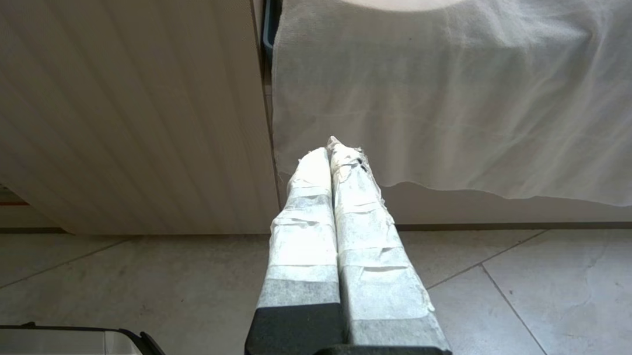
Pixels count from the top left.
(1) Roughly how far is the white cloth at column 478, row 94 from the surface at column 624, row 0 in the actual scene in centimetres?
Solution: Approx. 14.9 centimeters
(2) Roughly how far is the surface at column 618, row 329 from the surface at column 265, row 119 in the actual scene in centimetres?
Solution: Approx. 70.0 centimeters
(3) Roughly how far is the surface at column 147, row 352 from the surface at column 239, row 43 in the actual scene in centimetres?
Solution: Approx. 36.8 centimeters
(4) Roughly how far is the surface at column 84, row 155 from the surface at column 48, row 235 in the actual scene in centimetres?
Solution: Approx. 38.2 centimeters
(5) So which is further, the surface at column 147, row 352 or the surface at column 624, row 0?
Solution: The surface at column 147, row 352
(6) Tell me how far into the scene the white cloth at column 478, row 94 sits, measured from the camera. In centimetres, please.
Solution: Approx. 40.7 centimeters
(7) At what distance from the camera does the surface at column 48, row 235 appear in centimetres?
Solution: Approx. 72.7 centimeters
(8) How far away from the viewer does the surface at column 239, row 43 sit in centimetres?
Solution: Approx. 33.1 centimeters
